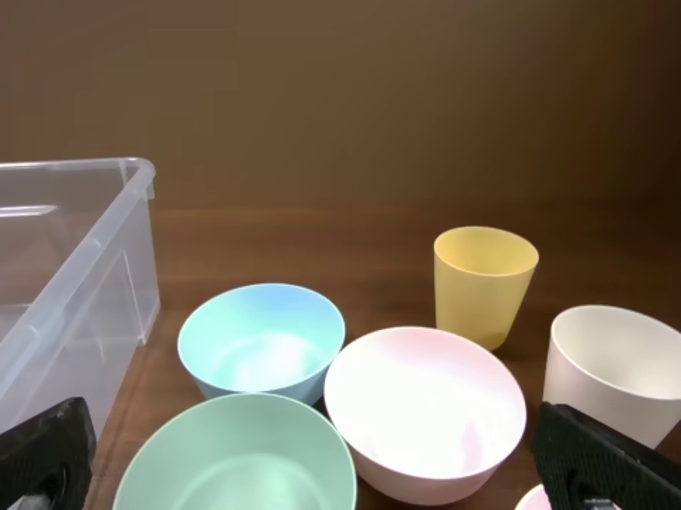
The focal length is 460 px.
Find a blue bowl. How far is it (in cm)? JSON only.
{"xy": [261, 337], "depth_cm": 39.0}
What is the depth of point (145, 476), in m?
0.243
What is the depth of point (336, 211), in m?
0.622
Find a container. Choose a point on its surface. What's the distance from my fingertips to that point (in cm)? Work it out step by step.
Where the fingertips would meet: pixel (324, 422), depth ≈ 9.5 cm
Container: pixel (248, 452), depth ≈ 28.7 cm
Ahead = object depth − fingertip depth = 28.7 − 9.5 = 19.2 cm
Right of the fingertips ≈ -4.7 cm
Down from the fingertips ≈ 9.0 cm
Distance = √(ahead² + right² + down²) = √(19.2² + (-4.7)² + 9.0²) = 21.7 cm
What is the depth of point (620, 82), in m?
0.563
